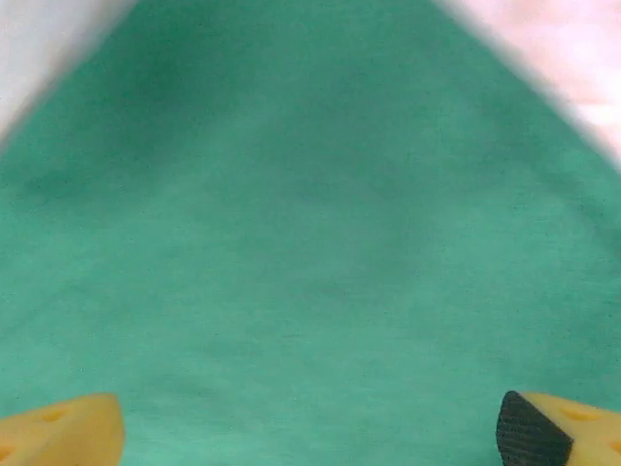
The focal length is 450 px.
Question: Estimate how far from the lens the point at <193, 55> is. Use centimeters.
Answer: Its depth is about 14.9 cm.

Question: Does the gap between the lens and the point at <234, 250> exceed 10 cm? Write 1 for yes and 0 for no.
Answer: 1

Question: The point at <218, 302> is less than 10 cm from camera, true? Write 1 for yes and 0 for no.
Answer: 0

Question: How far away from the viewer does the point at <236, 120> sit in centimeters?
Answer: I'd estimate 15.1 cm.

